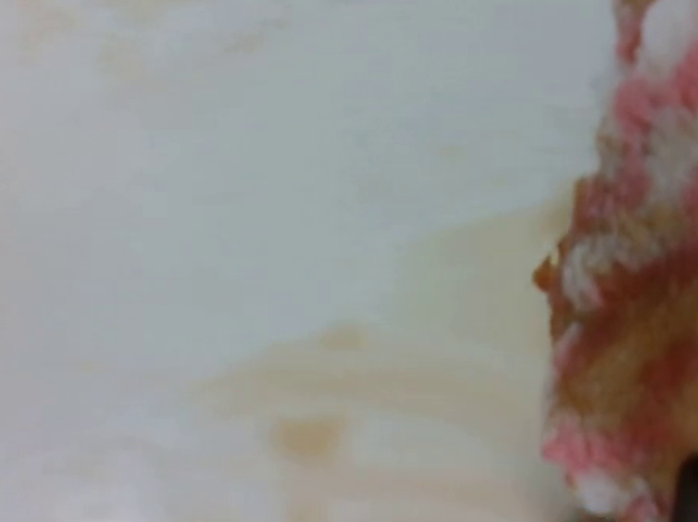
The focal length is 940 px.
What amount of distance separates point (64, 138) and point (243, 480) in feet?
0.321

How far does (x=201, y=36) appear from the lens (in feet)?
0.761

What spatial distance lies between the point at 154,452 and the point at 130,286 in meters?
0.039

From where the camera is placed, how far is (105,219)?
230 millimetres

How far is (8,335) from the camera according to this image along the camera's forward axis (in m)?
0.234

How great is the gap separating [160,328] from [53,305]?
30 millimetres

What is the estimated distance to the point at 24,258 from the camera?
0.237 metres

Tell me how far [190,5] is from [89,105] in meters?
0.035

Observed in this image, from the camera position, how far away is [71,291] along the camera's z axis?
23.0cm

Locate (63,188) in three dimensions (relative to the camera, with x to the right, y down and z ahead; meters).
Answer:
(-0.070, -0.018, 0.237)

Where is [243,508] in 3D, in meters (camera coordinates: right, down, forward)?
(-0.023, 0.054, 0.207)

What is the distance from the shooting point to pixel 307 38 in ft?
0.724

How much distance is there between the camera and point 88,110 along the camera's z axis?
23.9 centimetres

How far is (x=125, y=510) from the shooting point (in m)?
0.215

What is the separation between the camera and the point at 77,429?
22.2 centimetres

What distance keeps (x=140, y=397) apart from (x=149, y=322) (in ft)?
0.057

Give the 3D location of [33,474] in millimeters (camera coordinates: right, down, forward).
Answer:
(-73, 50, 224)
